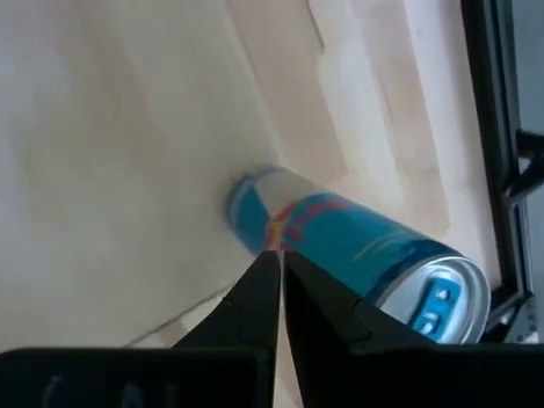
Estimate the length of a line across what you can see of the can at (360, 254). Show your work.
Real size ≈ 13.7 cm
Edges: (232, 192), (486, 315)
Size in the image = √((486 - 232)² + (315 - 192)²) = 282 px
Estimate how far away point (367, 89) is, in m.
0.291
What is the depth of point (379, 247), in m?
0.128
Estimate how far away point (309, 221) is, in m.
0.155
